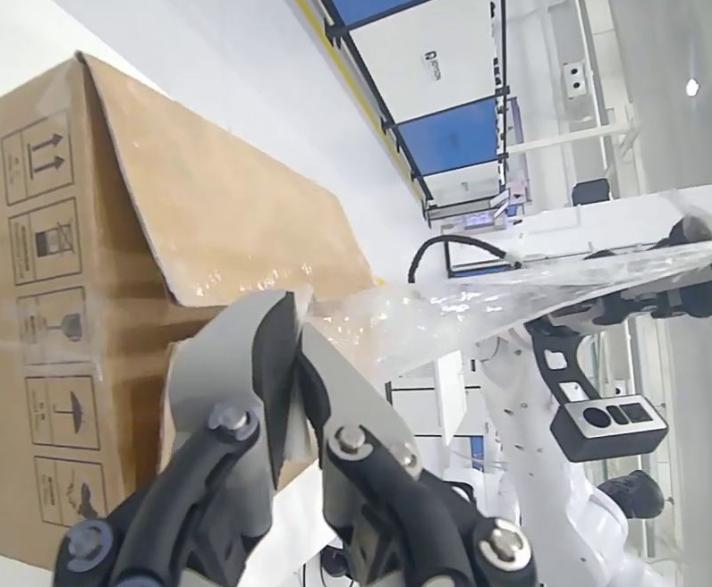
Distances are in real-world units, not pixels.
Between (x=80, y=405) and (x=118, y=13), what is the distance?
1.404 m

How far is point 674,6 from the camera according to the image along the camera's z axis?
551.2cm

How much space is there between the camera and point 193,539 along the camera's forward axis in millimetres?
68

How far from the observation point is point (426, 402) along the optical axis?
325.4 cm

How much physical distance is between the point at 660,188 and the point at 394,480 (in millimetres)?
7223

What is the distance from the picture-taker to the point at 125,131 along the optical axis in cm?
17.1

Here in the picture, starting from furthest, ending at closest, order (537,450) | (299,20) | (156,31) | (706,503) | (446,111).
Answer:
(706,503), (446,111), (299,20), (156,31), (537,450)

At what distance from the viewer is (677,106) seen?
228.09 inches

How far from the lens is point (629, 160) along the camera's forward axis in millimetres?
6213

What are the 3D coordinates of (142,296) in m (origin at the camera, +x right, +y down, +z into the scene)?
(-0.095, 0.001, 0.181)

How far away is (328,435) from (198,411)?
0.029m

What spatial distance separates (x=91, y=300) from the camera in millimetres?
162

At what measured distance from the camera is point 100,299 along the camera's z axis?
0.163m

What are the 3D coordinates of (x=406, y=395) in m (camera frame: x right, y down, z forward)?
(0.379, 0.770, 3.252)

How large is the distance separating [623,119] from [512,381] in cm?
676.4

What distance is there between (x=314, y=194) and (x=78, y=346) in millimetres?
258

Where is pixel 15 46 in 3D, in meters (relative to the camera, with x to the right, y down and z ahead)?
(-0.253, -0.187, 0.289)

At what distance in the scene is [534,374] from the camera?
17.23 inches

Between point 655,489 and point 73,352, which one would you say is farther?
point 655,489

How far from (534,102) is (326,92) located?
4202 mm

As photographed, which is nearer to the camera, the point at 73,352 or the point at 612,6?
the point at 73,352

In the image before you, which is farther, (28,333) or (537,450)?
(537,450)

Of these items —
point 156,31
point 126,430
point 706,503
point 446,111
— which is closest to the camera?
point 126,430
